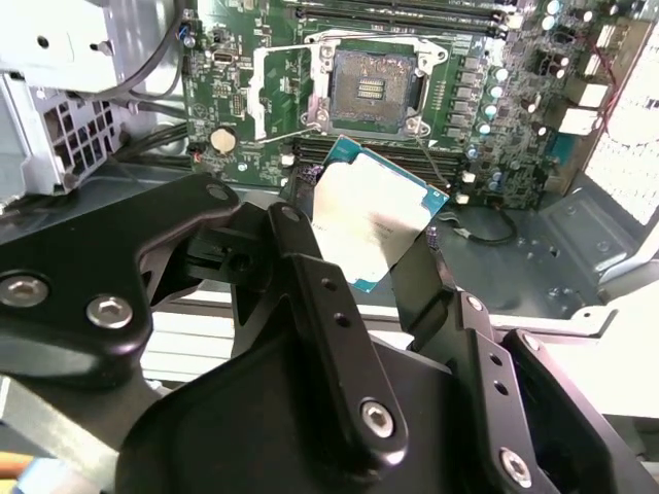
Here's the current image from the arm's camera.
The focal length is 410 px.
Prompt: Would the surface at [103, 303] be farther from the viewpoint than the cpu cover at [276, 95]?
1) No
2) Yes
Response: 1

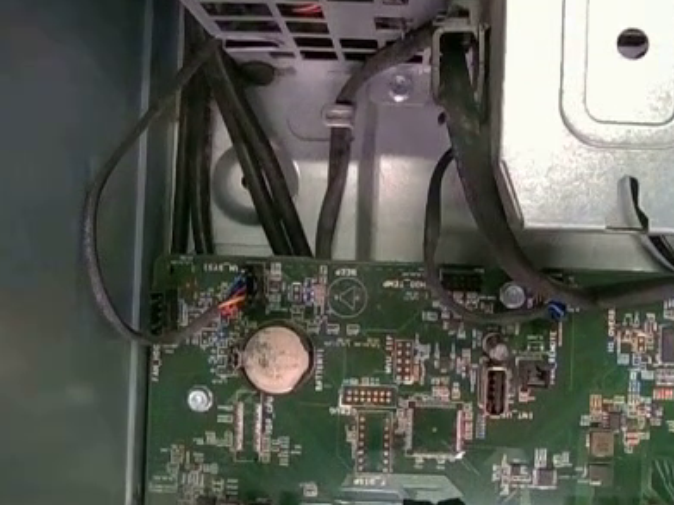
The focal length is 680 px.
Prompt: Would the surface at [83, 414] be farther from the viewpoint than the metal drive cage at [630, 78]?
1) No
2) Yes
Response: 2

